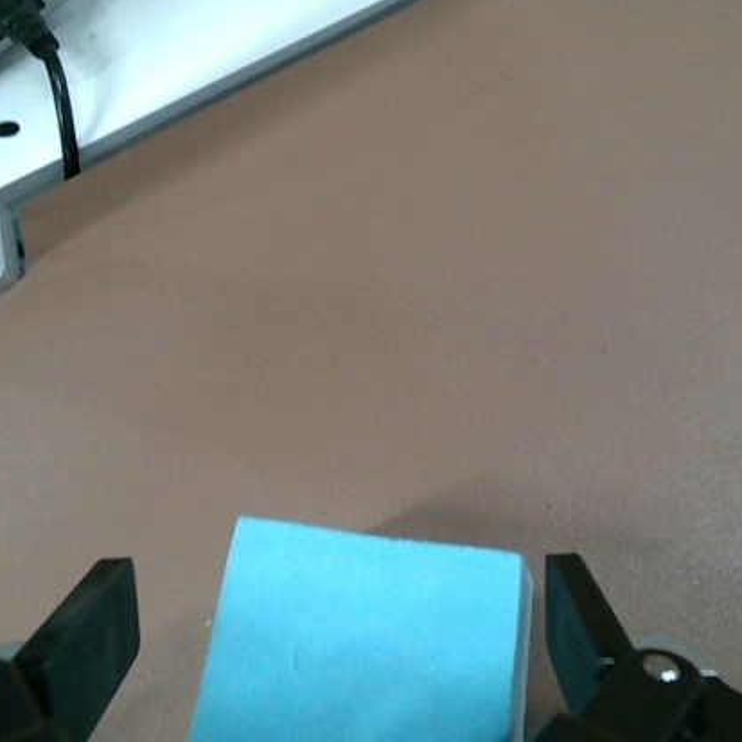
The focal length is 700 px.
Prompt: The light blue block is the target. How far do I shift sideways and vertically to align? Answer in a sentence.
Response: To center the light blue block on the tool axis, the gripper moves 3 millimetres right and 0 millimetres down.

Prompt: What's the distance from my viewpoint to the light blue block? Answer in a sentence.
Response: The light blue block lies at roughly 135 millimetres from the camera.

